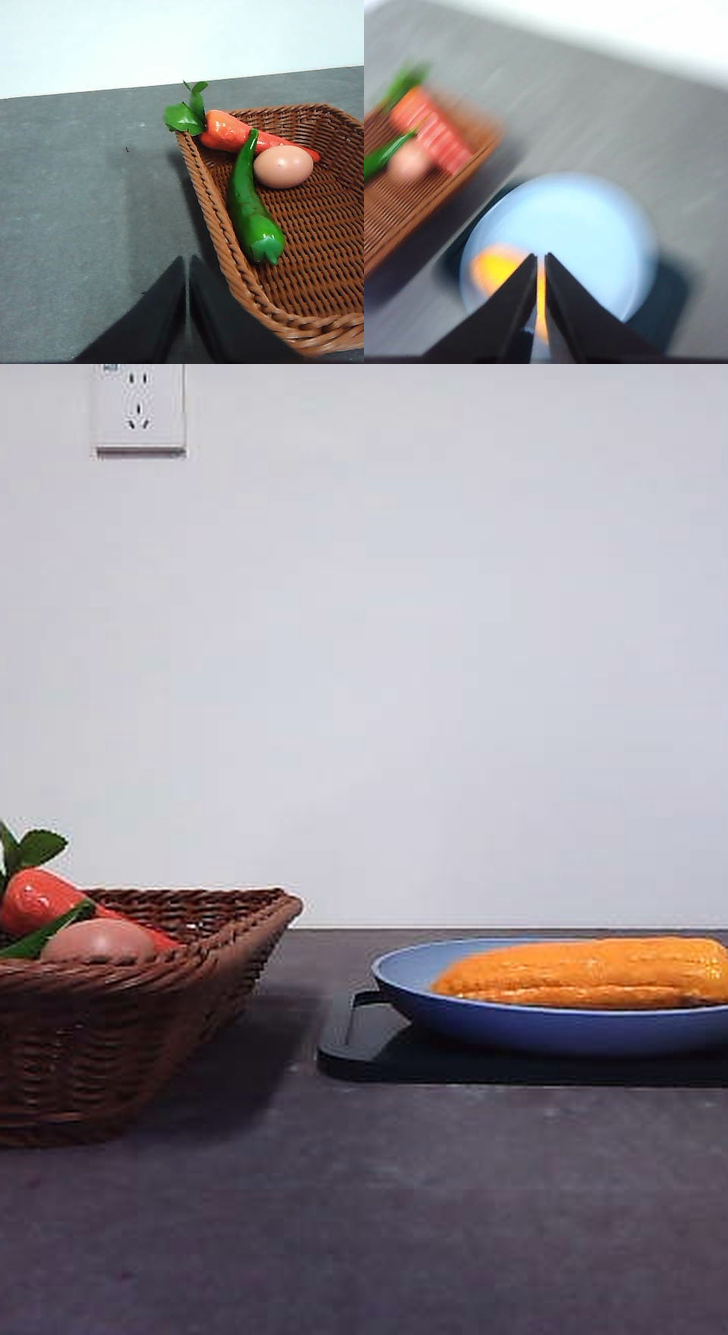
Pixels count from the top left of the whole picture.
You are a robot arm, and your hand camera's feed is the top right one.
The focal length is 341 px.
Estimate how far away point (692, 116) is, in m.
0.55
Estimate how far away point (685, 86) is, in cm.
60.2
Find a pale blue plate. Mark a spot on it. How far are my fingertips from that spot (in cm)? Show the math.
Where the fingertips would meet: pixel (542, 263), depth ≈ 12.3 cm
Pale blue plate: pixel (593, 227), depth ≈ 42.9 cm
Forward = object depth - fingertip depth = 42.9 - 12.3 = 30.6 cm
Right of the fingertips ≈ 6.8 cm
Down from the fingertips ≈ 2.9 cm
Distance = √(forward² + right² + down²) = √(30.6² + 6.8² + 2.9²) = 31.5 cm
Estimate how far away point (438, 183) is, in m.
0.48
